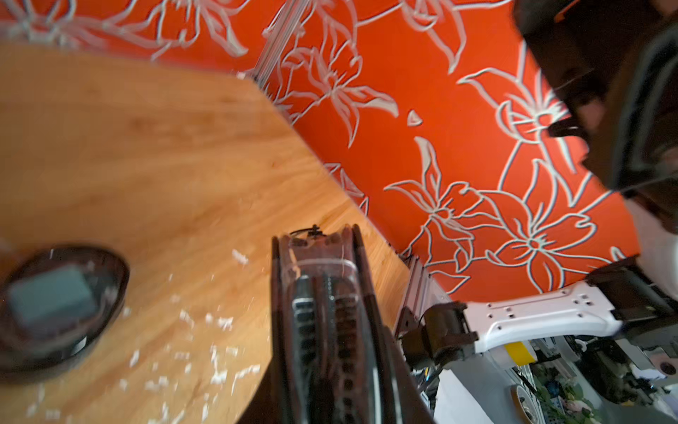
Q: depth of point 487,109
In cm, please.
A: ~56.5 centimeters
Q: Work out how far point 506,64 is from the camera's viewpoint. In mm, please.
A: ~526 millimeters
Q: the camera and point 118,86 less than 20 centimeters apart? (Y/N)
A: N
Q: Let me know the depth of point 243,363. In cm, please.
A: ~28.8 centimeters
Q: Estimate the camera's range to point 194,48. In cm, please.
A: ~56.1 centimeters
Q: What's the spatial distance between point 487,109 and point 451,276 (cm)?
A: ~44.5 centimeters
